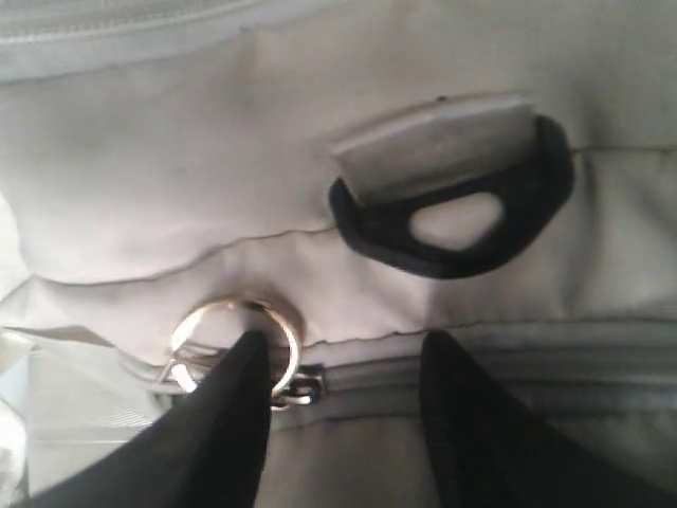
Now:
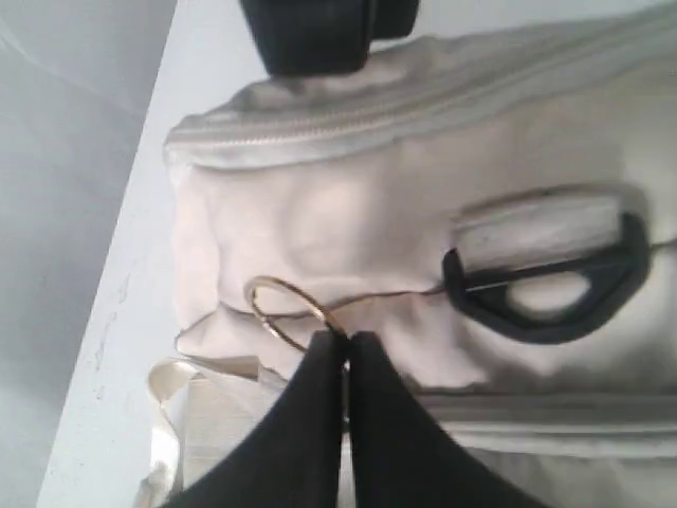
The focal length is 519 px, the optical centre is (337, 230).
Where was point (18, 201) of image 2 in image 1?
out of view
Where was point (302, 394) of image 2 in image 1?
on the gripper
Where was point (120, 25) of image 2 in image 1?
out of view
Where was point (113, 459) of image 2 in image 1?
out of view
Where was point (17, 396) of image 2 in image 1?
out of view
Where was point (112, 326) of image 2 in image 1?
out of view
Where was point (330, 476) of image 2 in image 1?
on the gripper
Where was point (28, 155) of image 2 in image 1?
out of view
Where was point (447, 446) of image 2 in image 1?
on the gripper
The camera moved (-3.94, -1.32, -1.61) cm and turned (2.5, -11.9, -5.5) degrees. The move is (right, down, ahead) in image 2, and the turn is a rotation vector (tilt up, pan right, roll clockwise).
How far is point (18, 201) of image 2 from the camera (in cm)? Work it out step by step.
Same point in image 1: out of view, so can't triangulate
Estimated depth: about 43.0 cm
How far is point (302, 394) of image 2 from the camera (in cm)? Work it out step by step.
Same point in image 1: it moves with the camera, so can't triangulate
Estimated depth: about 8.8 cm
